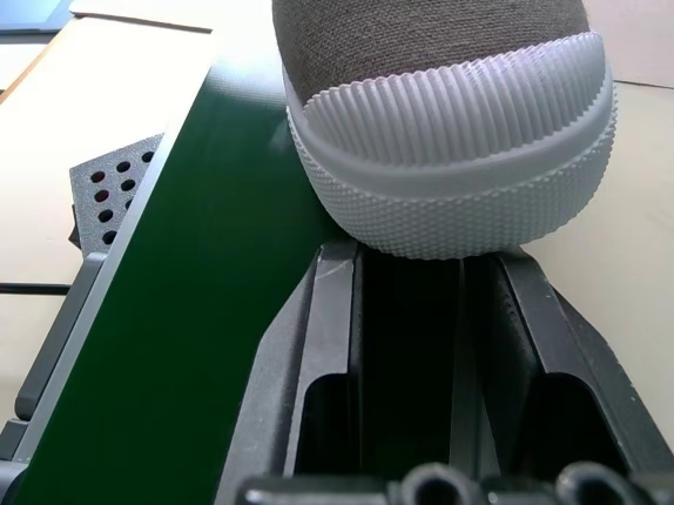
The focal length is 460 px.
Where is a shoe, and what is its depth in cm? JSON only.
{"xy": [450, 82], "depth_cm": 6.2}
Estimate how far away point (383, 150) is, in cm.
6.6
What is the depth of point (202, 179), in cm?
11.5
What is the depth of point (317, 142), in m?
0.073
